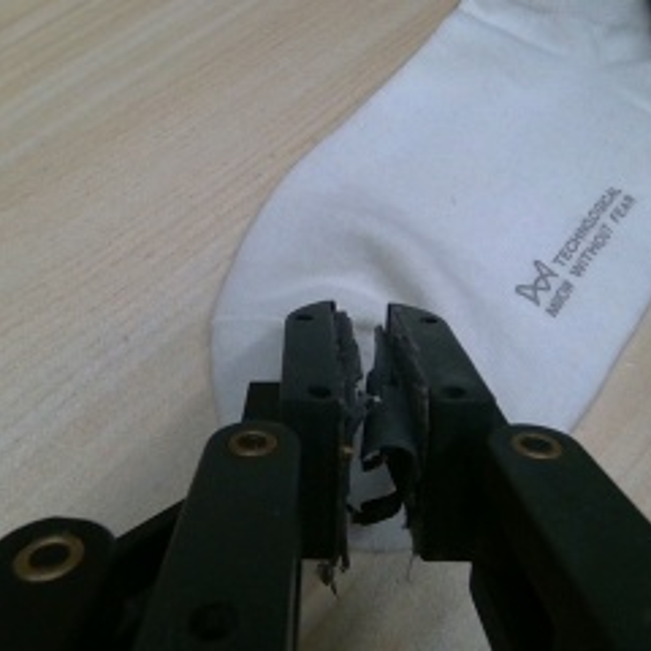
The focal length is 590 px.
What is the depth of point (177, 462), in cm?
10.7
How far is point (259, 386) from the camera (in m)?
0.089
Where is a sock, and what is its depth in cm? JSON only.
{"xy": [492, 202], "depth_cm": 14.0}
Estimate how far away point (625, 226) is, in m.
0.143
